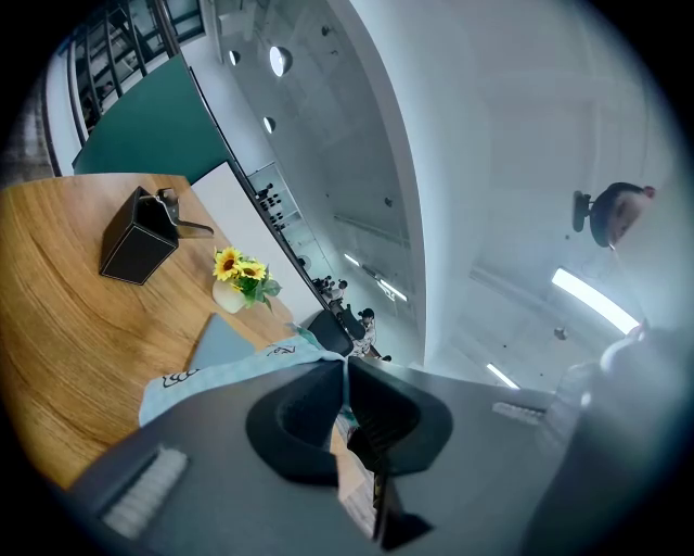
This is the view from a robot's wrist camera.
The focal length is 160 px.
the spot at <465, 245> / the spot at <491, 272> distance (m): 0.79
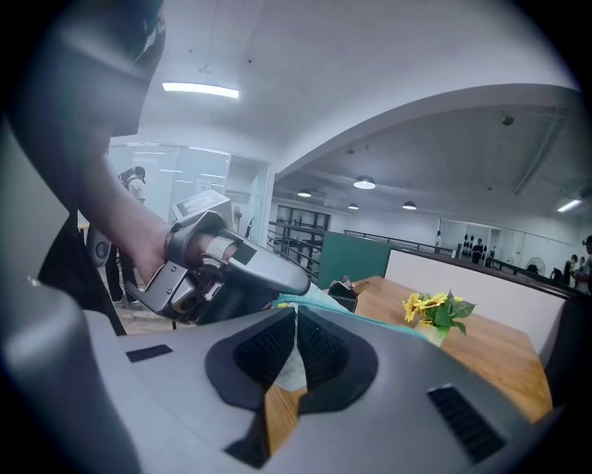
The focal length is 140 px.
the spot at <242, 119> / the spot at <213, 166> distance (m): 1.15
